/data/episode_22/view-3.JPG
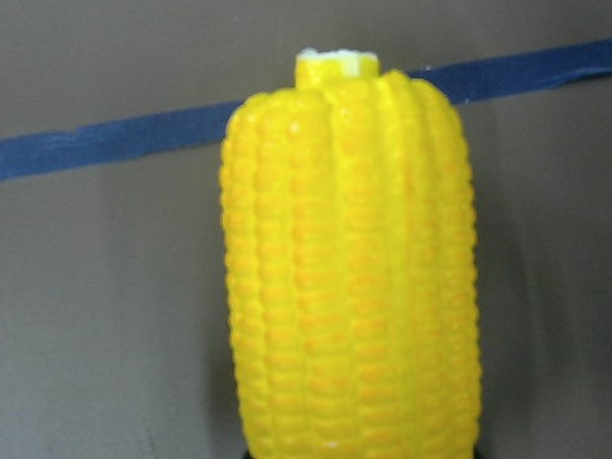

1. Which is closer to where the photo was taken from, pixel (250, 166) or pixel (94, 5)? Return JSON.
{"value": "pixel (250, 166)"}
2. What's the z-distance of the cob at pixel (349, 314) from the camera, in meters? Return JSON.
{"value_m": 0.103}
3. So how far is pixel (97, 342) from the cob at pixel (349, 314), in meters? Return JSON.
{"value_m": 0.073}
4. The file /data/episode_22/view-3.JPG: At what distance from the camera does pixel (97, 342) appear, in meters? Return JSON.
{"value_m": 0.145}
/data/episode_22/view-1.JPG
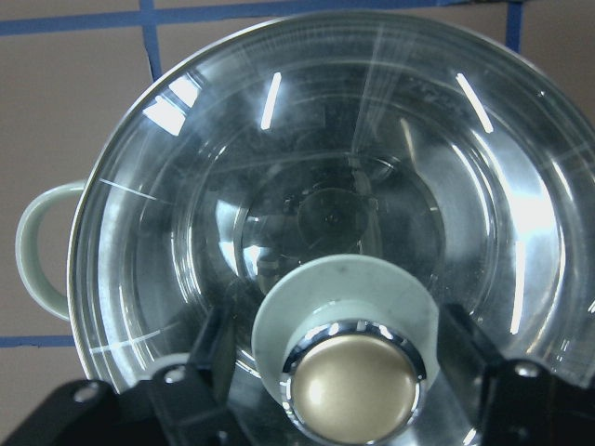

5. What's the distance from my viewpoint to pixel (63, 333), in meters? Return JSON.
{"value_m": 0.349}
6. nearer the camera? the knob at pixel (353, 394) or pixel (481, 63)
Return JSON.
{"value": "knob at pixel (353, 394)"}
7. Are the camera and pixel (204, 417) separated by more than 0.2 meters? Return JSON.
{"value": false}
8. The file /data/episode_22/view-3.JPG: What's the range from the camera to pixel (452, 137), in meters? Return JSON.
{"value_m": 0.111}
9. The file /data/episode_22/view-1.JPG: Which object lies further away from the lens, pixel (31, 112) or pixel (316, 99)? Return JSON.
{"value": "pixel (31, 112)"}
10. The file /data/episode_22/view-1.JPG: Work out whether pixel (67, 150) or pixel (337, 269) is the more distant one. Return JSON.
{"value": "pixel (67, 150)"}
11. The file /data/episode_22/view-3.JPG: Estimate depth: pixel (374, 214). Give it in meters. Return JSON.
{"value_m": 0.103}
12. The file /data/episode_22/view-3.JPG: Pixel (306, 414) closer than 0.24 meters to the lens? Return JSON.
{"value": true}
